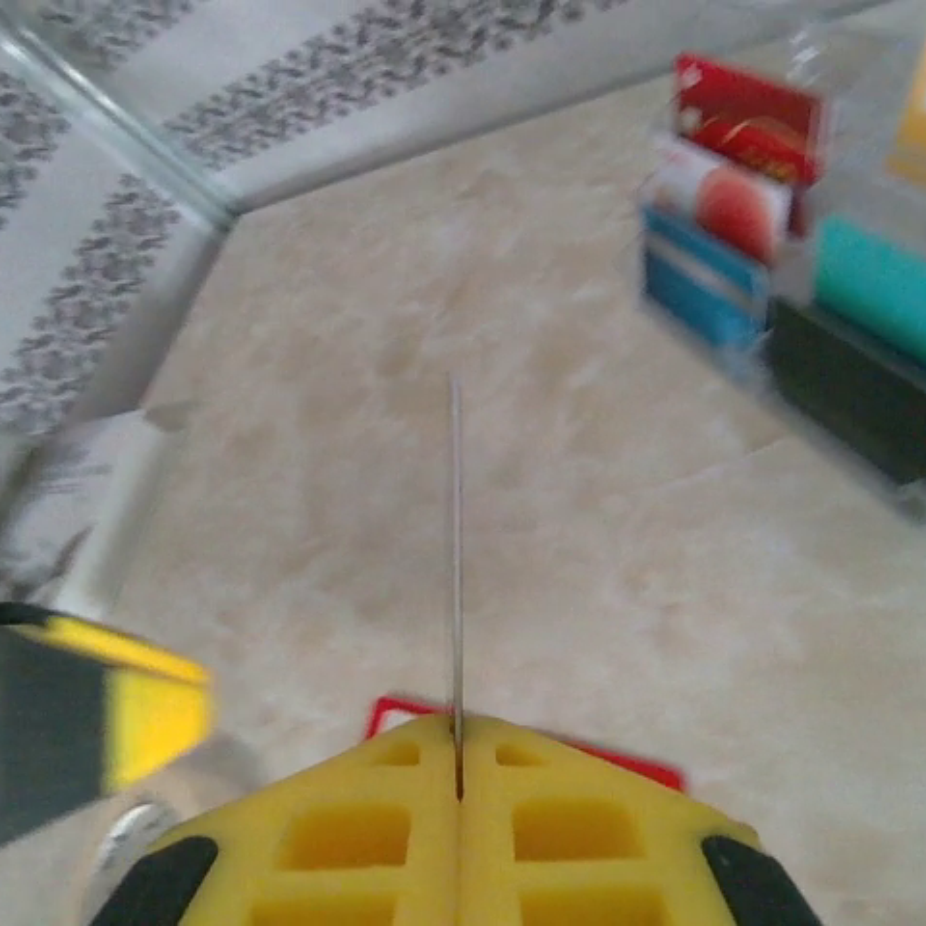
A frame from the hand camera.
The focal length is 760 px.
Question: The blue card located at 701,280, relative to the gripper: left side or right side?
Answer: Right.

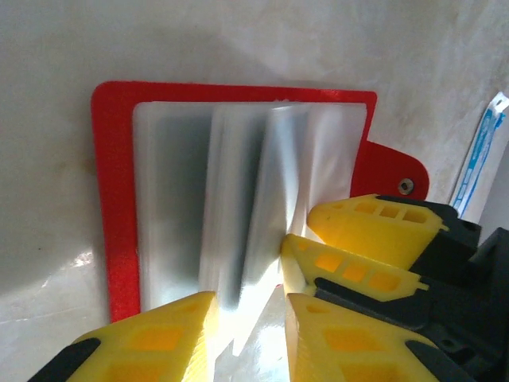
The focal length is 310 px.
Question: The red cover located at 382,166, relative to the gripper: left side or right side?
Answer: Right.

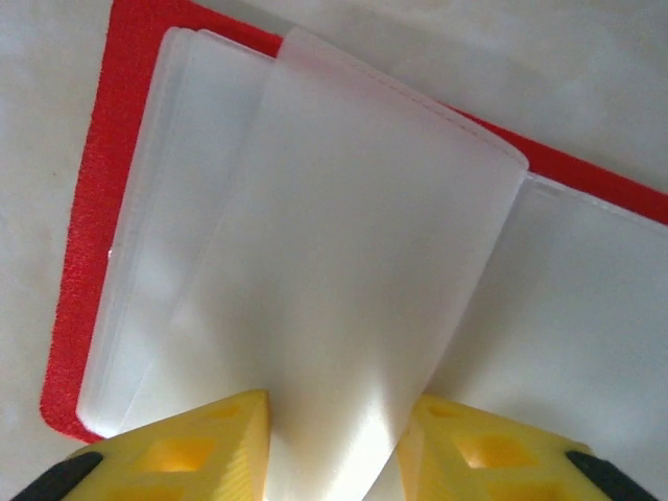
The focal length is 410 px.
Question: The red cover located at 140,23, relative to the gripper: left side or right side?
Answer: Left.

